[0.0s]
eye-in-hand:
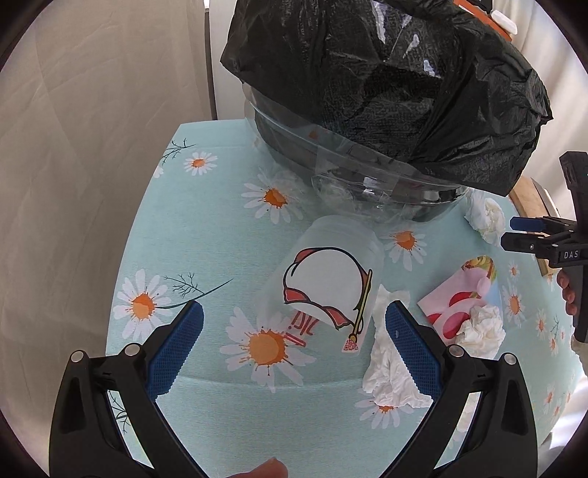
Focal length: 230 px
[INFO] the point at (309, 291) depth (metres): 0.104
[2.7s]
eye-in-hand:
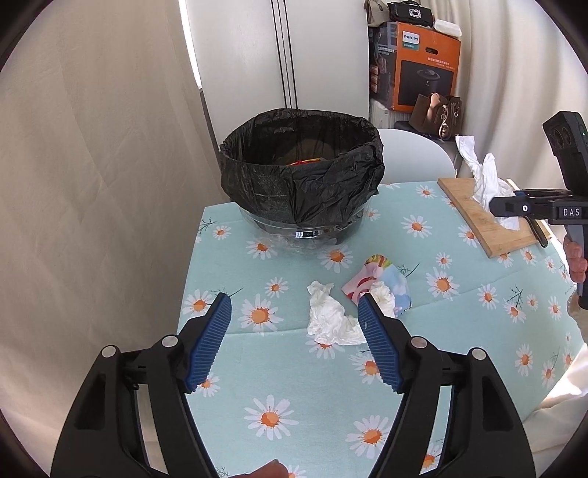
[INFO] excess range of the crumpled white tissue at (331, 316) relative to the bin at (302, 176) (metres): 0.057
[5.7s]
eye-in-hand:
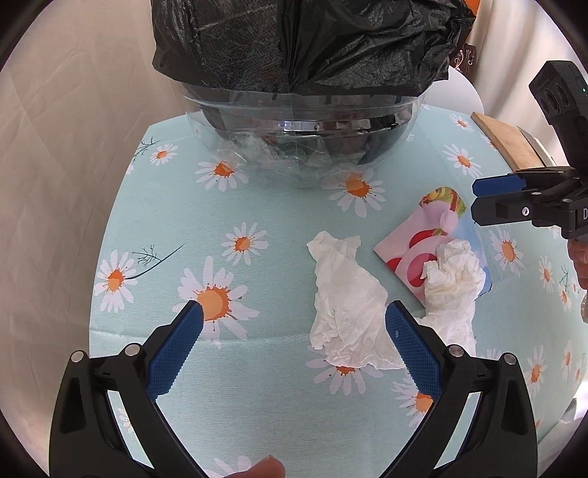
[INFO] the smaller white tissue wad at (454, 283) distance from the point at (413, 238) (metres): 0.049
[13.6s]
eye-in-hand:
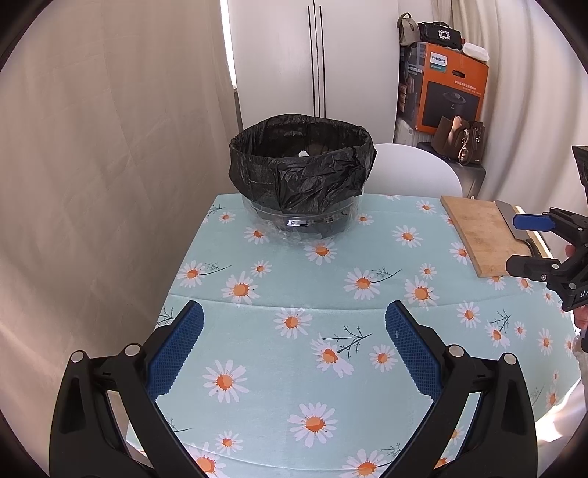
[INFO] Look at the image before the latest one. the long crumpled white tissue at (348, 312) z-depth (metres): 0.133
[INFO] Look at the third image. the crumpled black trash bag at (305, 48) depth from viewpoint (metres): 0.073
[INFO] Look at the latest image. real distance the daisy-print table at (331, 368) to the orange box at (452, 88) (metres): 1.338
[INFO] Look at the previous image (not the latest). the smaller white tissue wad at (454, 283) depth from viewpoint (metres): 0.113
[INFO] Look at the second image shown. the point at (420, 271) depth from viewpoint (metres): 0.341
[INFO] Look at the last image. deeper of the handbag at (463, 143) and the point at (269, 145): handbag at (463, 143)
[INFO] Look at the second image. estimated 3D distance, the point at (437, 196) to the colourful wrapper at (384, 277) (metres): 0.322
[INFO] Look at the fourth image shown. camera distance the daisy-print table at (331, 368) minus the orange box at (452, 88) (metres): -0.497
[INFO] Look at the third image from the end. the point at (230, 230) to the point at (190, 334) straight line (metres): 0.389
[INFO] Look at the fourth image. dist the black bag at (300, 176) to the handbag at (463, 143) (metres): 1.058
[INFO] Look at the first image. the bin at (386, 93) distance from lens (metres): 0.073
